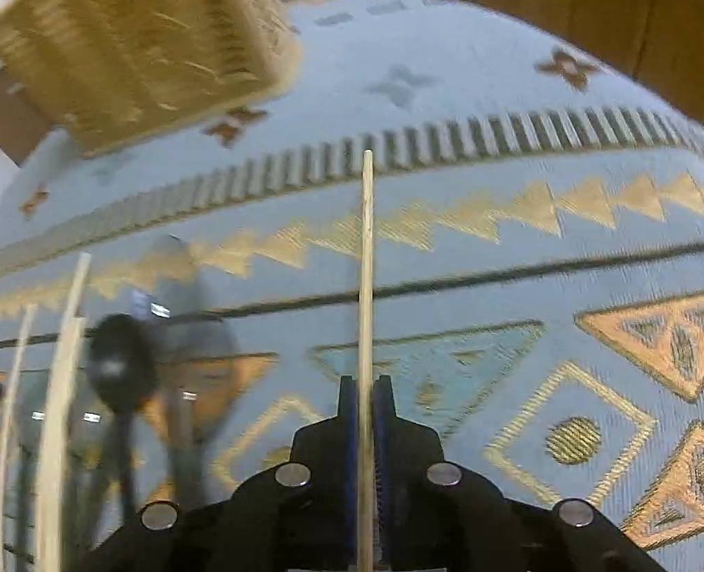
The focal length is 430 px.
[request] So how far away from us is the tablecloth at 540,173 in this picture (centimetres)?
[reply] 17.4 cm
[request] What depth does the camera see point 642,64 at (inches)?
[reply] 14.8 in
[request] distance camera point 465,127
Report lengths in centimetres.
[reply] 19.4 cm
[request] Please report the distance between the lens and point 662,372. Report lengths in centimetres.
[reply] 12.4 cm
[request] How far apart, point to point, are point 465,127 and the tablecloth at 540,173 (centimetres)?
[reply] 4.5 cm
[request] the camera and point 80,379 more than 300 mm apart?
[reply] nope
